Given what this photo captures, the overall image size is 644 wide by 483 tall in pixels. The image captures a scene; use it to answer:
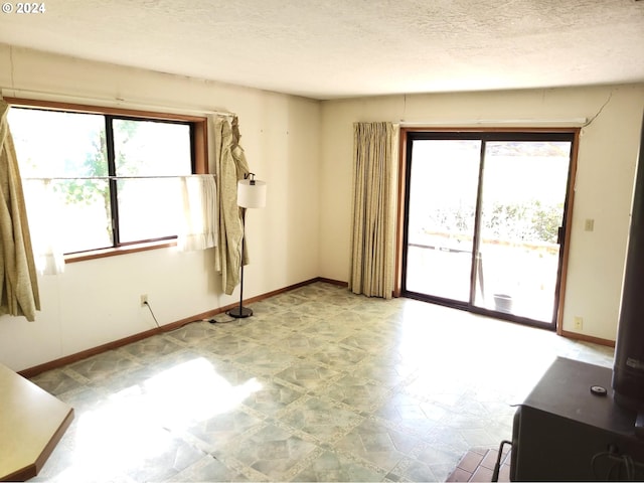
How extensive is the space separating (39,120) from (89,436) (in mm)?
2344

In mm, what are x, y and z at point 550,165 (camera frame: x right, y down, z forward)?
(2310, -767, 4539)

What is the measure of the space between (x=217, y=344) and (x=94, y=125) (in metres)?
2.16

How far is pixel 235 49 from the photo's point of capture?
3023mm

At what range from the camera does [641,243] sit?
1.39 meters

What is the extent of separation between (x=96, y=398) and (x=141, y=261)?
136cm

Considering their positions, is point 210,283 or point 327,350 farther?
point 210,283

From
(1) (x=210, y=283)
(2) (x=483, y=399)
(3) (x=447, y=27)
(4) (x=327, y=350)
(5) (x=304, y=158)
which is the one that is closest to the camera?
(3) (x=447, y=27)

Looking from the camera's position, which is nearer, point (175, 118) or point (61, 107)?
point (61, 107)

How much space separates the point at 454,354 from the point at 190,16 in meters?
3.30

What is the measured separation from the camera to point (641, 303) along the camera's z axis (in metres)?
1.43

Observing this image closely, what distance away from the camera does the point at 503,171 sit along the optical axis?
4.79 metres

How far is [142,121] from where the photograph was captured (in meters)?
4.13

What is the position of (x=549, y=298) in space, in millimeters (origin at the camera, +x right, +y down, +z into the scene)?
(2397, 598, 4730)

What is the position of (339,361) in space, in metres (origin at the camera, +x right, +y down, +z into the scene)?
(0.15, 1.02, 3.80)

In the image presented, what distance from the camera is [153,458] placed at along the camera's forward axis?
2.54 meters

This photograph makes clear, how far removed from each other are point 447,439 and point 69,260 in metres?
3.09

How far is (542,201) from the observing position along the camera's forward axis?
4.60m

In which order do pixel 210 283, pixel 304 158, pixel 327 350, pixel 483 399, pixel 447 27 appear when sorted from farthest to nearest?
pixel 304 158 > pixel 210 283 > pixel 327 350 > pixel 483 399 > pixel 447 27

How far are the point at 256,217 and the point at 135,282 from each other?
5.33ft

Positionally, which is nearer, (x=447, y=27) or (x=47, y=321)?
(x=447, y=27)

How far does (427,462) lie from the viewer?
2562 mm

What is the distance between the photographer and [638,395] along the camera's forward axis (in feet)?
4.66
